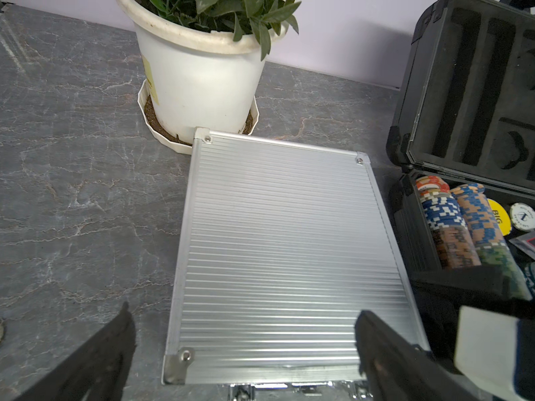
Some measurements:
<question>How much should the end effector move right or left, up or down, and forward or back to get to the plant pot at (203, 70)?
(A) 3.3 cm left, then 9.2 cm up, then 16.9 cm forward (B) 3.3 cm left, then 9.2 cm down, then 16.9 cm forward (C) 3.3 cm right, then 9.2 cm down, then 16.9 cm forward (D) 3.3 cm right, then 9.2 cm up, then 16.9 cm forward</question>
<answer>(A) 3.3 cm left, then 9.2 cm up, then 16.9 cm forward</answer>
<question>How much should the end effector move right or left, up or down, and forward or back to get to the dark case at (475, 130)?
(A) 33.8 cm left, then 2.4 cm up, then 26.6 cm forward (B) 33.8 cm right, then 2.4 cm down, then 26.6 cm forward (C) 33.8 cm right, then 2.4 cm up, then 26.6 cm forward (D) 33.8 cm left, then 2.4 cm down, then 26.6 cm forward</question>
<answer>(C) 33.8 cm right, then 2.4 cm up, then 26.6 cm forward</answer>
